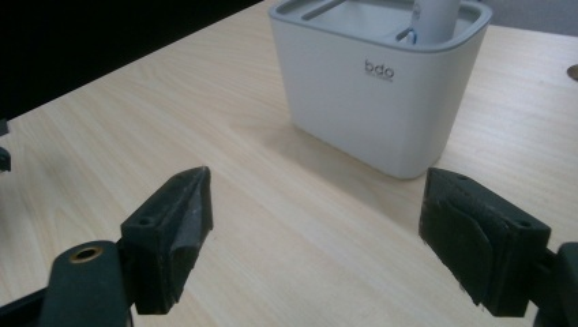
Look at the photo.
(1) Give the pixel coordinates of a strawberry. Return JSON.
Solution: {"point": null}
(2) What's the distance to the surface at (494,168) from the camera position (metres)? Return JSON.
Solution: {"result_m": 0.24}
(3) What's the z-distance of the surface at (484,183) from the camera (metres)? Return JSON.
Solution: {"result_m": 0.23}
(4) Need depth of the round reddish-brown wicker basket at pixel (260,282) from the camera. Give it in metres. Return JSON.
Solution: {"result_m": null}
